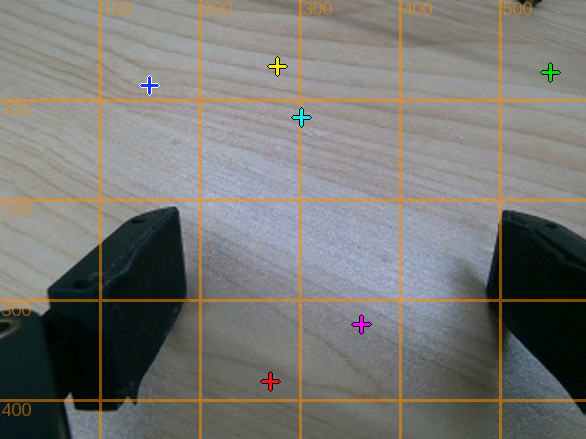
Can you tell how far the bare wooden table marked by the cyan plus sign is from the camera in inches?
5.1
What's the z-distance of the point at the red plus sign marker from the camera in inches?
3.7
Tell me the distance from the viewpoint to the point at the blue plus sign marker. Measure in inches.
5.4
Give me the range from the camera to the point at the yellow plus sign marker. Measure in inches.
5.5
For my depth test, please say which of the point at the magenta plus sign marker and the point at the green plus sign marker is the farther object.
point at the green plus sign marker
